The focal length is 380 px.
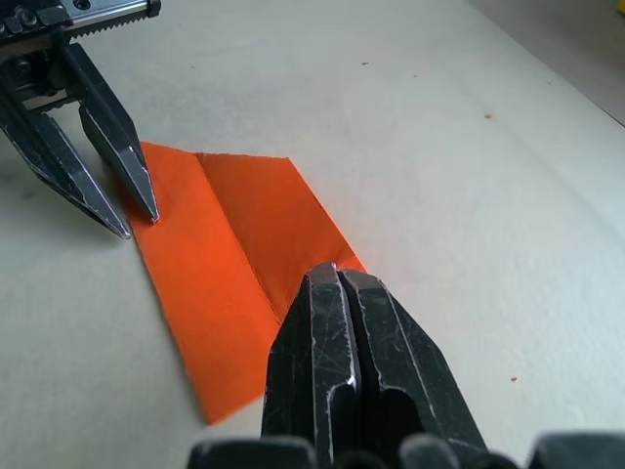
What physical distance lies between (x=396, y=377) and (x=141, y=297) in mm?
119

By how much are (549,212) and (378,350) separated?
0.151 metres

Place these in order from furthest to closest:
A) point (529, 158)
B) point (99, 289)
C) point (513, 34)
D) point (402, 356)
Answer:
point (513, 34)
point (529, 158)
point (99, 289)
point (402, 356)

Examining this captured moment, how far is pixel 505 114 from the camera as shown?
0.208 metres

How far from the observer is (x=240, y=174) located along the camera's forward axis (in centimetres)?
18.0

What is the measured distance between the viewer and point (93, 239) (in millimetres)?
160

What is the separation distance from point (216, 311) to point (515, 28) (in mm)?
247

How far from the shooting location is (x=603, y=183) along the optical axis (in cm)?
18.4

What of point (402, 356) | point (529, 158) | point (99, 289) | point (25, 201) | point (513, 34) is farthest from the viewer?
point (513, 34)

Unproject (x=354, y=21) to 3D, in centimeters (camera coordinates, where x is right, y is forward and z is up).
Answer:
(2.7, 24.9, 13.8)

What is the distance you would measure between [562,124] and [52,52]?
9.60 inches

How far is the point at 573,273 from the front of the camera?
15.9cm

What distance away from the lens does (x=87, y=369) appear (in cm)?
13.3

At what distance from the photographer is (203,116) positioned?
0.653ft

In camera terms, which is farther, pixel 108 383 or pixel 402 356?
pixel 108 383

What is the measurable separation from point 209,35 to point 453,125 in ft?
0.514

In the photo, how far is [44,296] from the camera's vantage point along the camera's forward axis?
0.146 m

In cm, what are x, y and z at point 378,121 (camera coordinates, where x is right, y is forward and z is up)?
(3.5, 20.2, 5.8)

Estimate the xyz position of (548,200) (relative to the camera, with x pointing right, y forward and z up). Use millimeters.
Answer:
(111, 178, 15)

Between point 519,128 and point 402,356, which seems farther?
point 519,128

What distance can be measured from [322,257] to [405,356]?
9.3 centimetres

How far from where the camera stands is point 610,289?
6.12 inches

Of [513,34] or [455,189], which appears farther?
[513,34]
